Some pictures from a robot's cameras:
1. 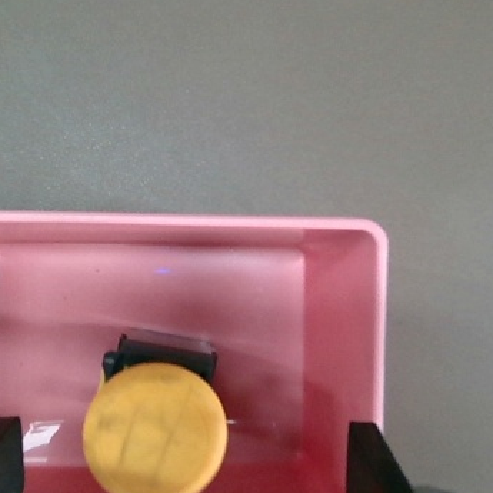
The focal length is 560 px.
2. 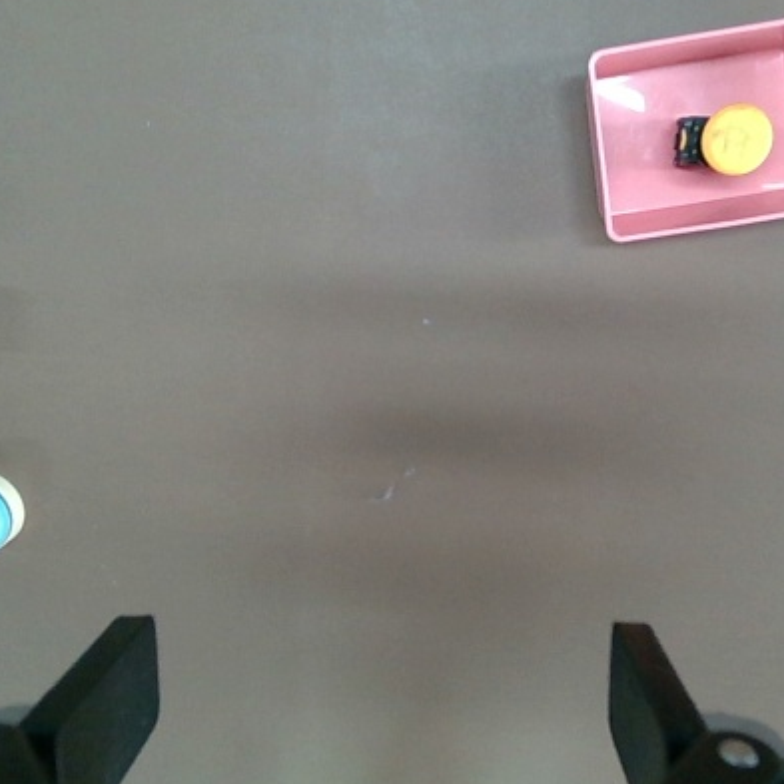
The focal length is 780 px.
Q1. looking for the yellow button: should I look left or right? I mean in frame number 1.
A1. left

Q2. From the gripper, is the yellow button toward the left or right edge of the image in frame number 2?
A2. right

